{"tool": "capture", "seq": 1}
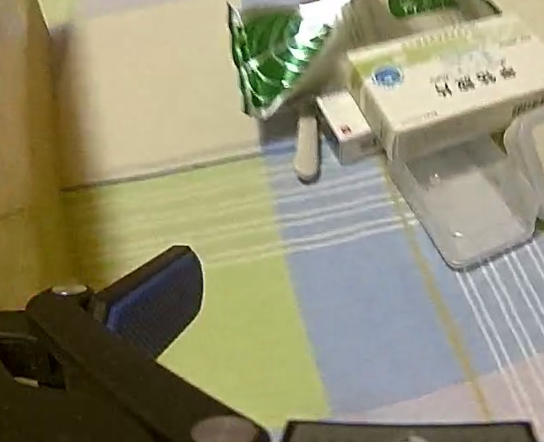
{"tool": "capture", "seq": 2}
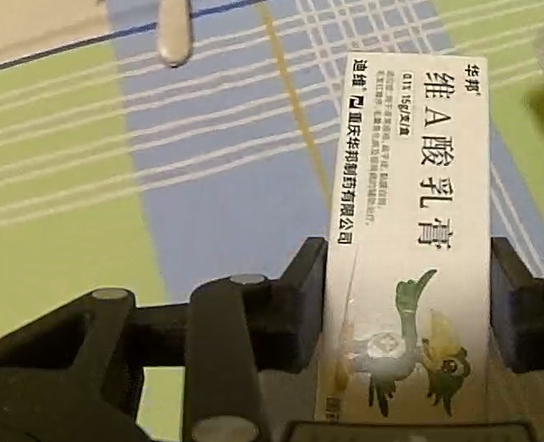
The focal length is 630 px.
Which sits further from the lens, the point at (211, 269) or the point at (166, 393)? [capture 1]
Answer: point at (211, 269)
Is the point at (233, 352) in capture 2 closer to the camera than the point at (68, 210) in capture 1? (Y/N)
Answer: Y
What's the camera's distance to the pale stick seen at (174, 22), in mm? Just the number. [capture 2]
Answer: 262
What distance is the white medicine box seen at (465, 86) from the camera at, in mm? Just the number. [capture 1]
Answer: 334
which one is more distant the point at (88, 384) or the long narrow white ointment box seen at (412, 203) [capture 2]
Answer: long narrow white ointment box seen at (412, 203)
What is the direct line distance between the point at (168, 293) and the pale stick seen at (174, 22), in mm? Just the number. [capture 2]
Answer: 116
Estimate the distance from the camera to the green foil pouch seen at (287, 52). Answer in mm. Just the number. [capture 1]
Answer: 381
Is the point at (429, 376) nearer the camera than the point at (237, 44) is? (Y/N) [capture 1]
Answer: Y
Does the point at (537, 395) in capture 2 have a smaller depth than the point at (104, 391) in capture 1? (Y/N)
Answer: N
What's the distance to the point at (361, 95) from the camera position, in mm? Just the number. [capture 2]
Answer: 149
